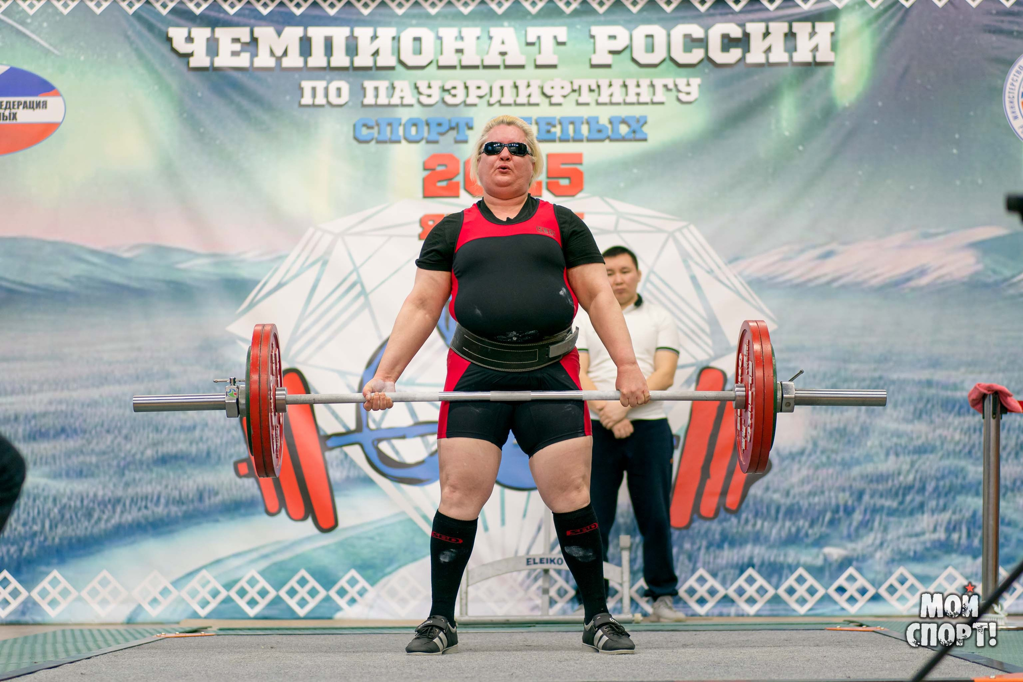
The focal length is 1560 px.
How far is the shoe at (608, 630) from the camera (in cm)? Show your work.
Opposite edges: (582, 642), (633, 642)
Real size across the view: about 14.8 cm
Size in the image = 633 - 582 = 51 px
Distance = focal length * real size / size in the image = 1560 * 14.8 / 51 = 452.7 cm
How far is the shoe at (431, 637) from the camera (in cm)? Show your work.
Opposite edges: (405, 648), (458, 648)
Real size across the view: about 15.3 cm
Size in the image = 458 - 405 = 53 px
Distance = focal length * real size / size in the image = 1560 * 15.3 / 53 = 450.3 cm
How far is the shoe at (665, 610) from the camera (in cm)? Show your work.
Opposite edges: (649, 616), (686, 616)
Real size across the view: about 15.9 cm
Size in the image = 686 - 649 = 37 px
Distance = focal length * real size / size in the image = 1560 * 15.9 / 37 = 670.4 cm
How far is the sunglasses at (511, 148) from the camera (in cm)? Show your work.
Opposite edges: (482, 148), (529, 150)
Real size across the view: about 14.5 cm
Size in the image = sqrt((529 - 482)^2 + (150 - 148)^2) = 47 px
Distance = focal length * real size / size in the image = 1560 * 14.5 / 47 = 481.3 cm
